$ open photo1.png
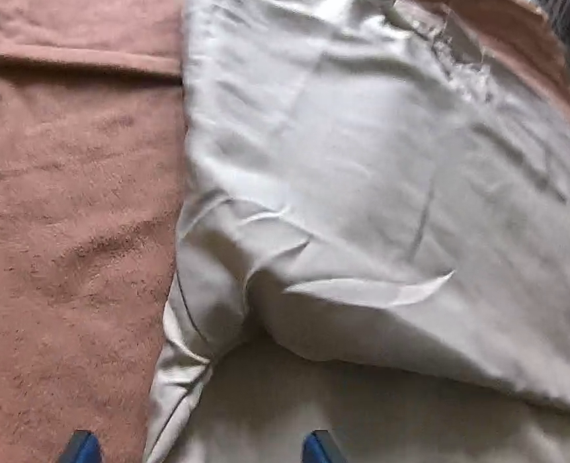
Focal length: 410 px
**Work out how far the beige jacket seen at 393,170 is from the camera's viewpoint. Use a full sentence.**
Along the camera's viewing axis, the beige jacket seen at 393,170 is 20.8 cm out.

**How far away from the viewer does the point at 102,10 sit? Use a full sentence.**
The scene depth at the point at 102,10 is 27.5 cm.

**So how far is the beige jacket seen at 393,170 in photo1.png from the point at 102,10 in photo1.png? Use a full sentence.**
Measured in 3D, the distance from the beige jacket seen at 393,170 in photo1.png to the point at 102,10 in photo1.png is 25.4 cm.

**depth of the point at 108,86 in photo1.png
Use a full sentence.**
The camera sees the point at 108,86 in photo1.png at a depth of 21.3 cm.

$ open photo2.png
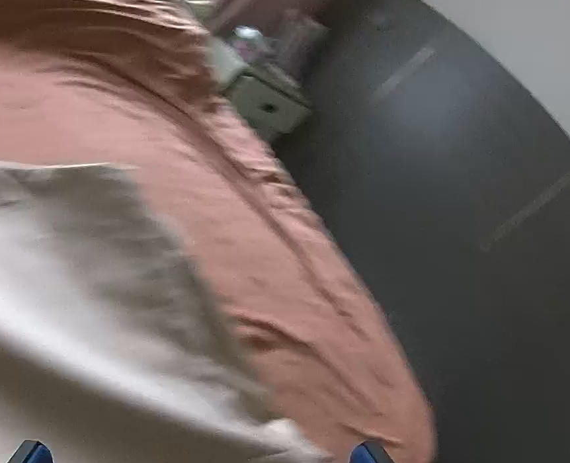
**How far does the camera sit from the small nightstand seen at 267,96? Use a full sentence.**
The small nightstand seen at 267,96 appears at a camera distance of 154.2 cm.

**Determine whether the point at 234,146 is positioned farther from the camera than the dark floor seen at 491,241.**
Nope.

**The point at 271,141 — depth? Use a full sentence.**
The point at 271,141 lies at roughly 178.4 cm from the camera.

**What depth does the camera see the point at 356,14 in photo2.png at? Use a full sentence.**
Along the camera's viewing axis, the point at 356,14 in photo2.png is 164.9 cm out.

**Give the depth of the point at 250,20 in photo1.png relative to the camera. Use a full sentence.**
Relative to the camera, the point at 250,20 in photo1.png sits at a depth of 26.0 cm.

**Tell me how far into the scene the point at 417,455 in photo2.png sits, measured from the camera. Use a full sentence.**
The z-distance from the camera to the point at 417,455 in photo2.png is 50.1 cm.

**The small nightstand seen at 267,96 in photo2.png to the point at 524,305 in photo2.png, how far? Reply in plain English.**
Straight-line distance, the small nightstand seen at 267,96 in photo2.png to the point at 524,305 in photo2.png: 117.7 cm.

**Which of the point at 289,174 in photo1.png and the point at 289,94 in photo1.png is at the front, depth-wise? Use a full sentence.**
From the camera's viewpoint, the closer of the point at 289,174 in photo1.png and the point at 289,94 in photo1.png is the point at 289,174 in photo1.png.

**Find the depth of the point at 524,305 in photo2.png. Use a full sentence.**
The depth of the point at 524,305 in photo2.png is 118.4 cm.

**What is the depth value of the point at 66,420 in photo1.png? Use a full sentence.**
In camera coordinates, the point at 66,420 in photo1.png has a depth of 10.7 cm.

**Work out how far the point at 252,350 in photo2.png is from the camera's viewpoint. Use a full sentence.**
The point at 252,350 in photo2.png sits 39.2 cm from the camera.

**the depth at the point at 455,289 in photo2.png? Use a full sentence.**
The distance between the camera and the point at 455,289 in photo2.png comes out to 133.4 cm.

